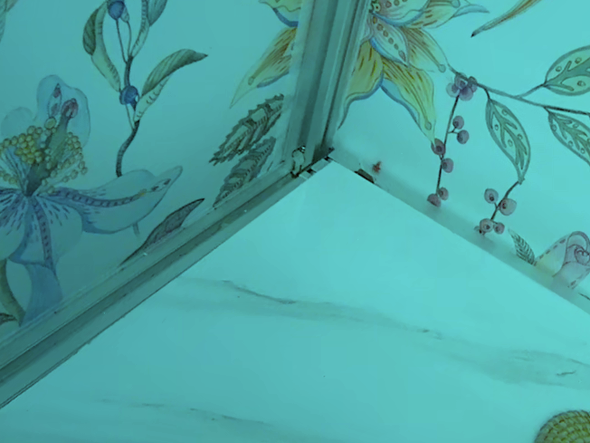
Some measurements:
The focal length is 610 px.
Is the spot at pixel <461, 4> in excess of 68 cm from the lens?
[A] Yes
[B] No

B

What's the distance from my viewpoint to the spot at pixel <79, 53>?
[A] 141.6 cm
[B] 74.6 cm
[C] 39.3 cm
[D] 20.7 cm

C

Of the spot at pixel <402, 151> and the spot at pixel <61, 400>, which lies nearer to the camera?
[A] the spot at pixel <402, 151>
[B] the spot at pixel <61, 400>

B

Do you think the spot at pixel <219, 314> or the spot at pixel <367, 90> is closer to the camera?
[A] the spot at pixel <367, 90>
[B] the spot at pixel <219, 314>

B

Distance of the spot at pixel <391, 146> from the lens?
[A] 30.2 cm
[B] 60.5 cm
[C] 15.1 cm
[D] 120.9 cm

B

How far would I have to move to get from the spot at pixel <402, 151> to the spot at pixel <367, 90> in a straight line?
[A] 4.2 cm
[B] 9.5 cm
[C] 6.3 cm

C

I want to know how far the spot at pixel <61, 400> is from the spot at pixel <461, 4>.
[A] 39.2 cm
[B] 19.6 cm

A

